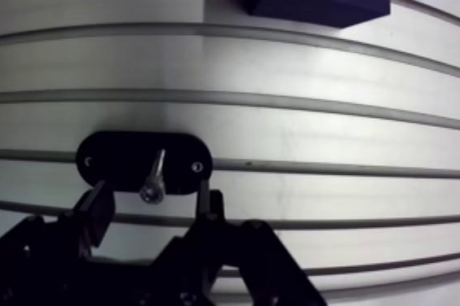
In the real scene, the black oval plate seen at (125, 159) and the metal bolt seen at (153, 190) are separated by 5.1 centimetres, point to point.
